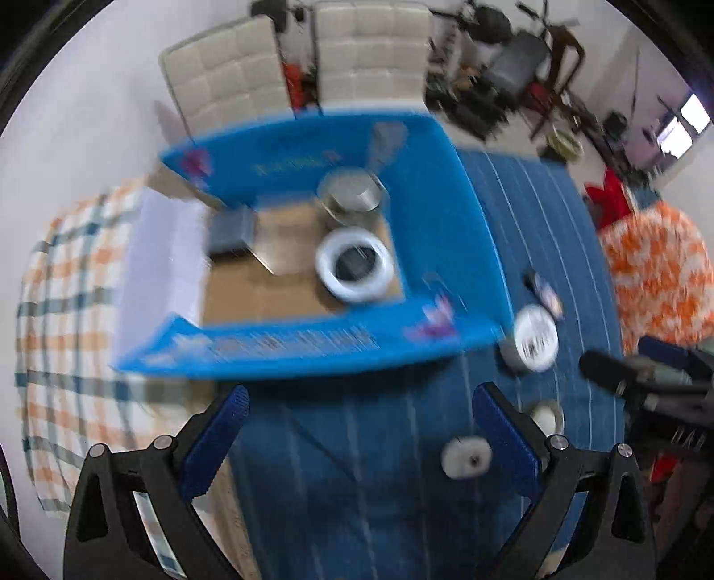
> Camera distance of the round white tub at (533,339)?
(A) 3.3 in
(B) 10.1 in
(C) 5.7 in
B
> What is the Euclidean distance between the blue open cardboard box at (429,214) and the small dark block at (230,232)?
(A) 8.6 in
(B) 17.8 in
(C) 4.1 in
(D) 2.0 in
A
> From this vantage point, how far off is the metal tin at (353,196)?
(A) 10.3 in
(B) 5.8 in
A
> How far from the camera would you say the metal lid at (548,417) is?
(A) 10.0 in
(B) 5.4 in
A
